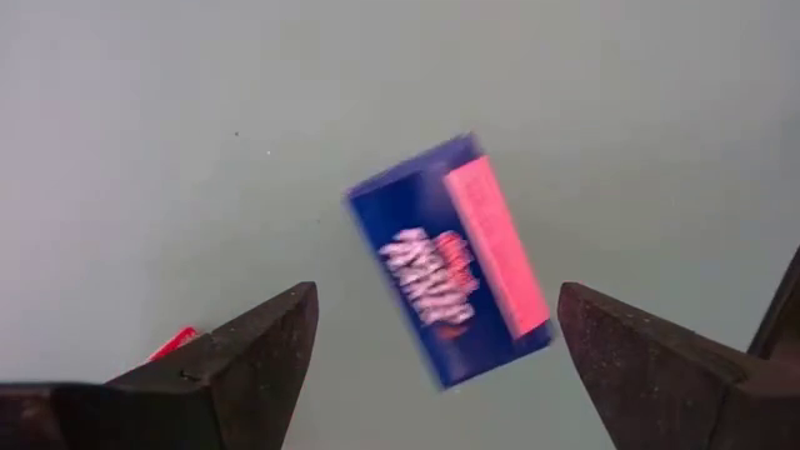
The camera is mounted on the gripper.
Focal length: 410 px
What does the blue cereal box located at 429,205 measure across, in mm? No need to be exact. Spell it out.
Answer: Forty millimetres
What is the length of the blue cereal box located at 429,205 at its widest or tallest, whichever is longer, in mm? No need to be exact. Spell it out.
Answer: Sixty-eight millimetres
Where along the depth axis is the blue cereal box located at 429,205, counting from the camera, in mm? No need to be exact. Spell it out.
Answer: One hundred nineteen millimetres
